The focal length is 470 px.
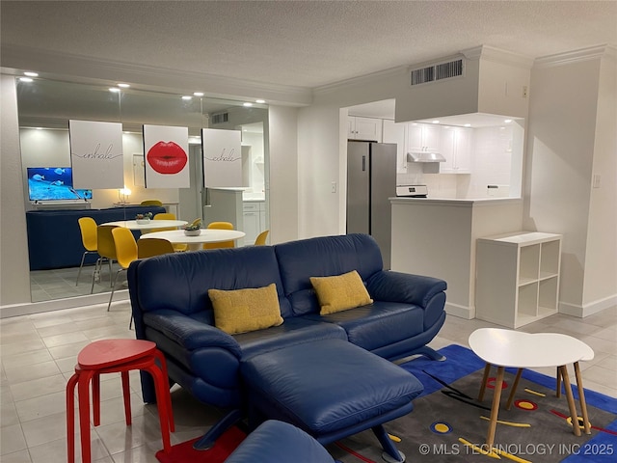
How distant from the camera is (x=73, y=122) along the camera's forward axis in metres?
4.85

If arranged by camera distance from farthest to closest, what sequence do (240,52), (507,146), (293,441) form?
(507,146) > (240,52) > (293,441)

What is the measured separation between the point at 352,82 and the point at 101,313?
12.6 ft

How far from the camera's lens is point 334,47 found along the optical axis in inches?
165

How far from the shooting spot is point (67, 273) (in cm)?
512

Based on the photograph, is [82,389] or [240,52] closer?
[82,389]

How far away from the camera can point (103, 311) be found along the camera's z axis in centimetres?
494

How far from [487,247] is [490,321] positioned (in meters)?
0.71

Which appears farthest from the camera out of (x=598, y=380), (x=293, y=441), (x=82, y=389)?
(x=598, y=380)

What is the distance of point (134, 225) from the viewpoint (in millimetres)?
5211

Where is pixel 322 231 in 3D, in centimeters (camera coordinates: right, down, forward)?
(19, 1, 636)

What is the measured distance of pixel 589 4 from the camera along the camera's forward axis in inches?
124

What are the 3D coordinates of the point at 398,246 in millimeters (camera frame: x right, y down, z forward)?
(1002, 166, 5184)

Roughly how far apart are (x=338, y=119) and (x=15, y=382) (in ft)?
14.3

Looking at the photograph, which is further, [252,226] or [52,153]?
[252,226]

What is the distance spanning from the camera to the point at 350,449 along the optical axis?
2367mm

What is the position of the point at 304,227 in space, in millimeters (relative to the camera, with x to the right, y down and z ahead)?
(-62, -62, 6648)

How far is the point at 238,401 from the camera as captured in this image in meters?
2.47

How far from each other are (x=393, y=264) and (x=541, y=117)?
2.15 meters

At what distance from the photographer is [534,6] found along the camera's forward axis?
10.5 feet

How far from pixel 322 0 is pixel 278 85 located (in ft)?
9.38

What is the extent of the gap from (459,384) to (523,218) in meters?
2.60
